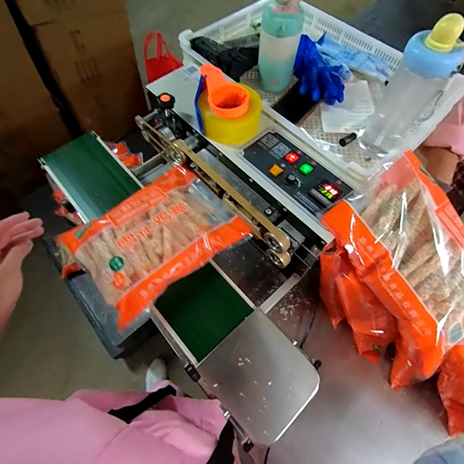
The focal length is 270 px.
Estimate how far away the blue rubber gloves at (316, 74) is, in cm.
66.0
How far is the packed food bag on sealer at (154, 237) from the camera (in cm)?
52.2
